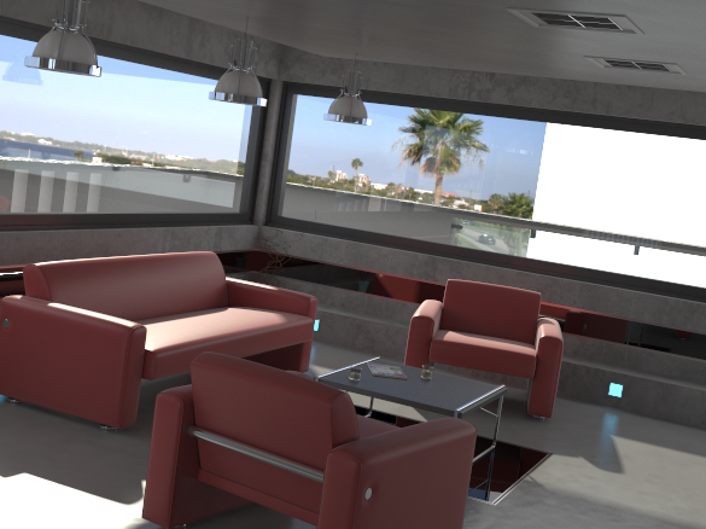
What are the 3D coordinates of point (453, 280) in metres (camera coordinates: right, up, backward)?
(0.85, -0.14, -9.22)

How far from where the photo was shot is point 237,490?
16.1 feet

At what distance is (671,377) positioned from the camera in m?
9.33

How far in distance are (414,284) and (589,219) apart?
68.4 inches

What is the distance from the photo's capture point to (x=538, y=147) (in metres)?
9.95

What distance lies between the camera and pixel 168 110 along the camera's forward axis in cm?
936

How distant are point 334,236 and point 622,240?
279 cm

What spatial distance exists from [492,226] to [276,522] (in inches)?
211

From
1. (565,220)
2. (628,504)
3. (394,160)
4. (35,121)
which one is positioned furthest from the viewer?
(394,160)

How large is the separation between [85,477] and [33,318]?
141 cm

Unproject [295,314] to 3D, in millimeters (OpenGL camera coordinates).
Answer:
(-462, -398, -8509)

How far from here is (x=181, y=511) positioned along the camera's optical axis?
4.98m

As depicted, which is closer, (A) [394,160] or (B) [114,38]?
(B) [114,38]

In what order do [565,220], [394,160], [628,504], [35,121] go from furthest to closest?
1. [394,160]
2. [565,220]
3. [35,121]
4. [628,504]

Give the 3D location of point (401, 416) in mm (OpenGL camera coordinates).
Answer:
(350, -1105, -7856)

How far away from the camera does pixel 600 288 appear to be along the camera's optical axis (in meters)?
9.60

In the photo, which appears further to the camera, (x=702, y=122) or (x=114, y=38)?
(x=702, y=122)

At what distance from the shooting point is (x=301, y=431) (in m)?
4.55

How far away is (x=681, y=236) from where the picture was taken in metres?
9.49

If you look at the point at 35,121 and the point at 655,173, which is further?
the point at 655,173

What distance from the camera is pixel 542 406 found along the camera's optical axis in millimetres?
8289

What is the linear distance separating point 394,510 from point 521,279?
555 cm

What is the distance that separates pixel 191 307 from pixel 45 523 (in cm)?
349
